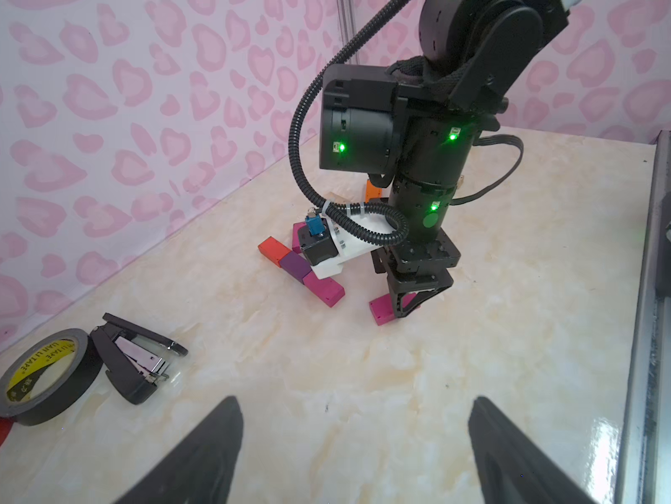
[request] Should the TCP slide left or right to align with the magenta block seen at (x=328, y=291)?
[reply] left
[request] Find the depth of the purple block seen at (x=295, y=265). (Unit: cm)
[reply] 43.7
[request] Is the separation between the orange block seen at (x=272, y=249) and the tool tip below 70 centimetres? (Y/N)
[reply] Y
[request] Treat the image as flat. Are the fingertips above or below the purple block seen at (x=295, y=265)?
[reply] below
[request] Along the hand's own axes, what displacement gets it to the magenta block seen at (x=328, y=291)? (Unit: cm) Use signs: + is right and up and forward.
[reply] (-3.6, -13.6, 26.2)
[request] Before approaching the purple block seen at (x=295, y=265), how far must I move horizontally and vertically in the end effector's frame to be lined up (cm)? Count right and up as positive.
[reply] (-9.2, -12.9)
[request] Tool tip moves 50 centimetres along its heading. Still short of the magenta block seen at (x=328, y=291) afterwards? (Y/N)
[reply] N
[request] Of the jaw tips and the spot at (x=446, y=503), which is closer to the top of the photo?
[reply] the jaw tips
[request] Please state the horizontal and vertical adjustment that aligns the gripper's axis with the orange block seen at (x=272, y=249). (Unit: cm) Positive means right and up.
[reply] (-13.6, -12.3)
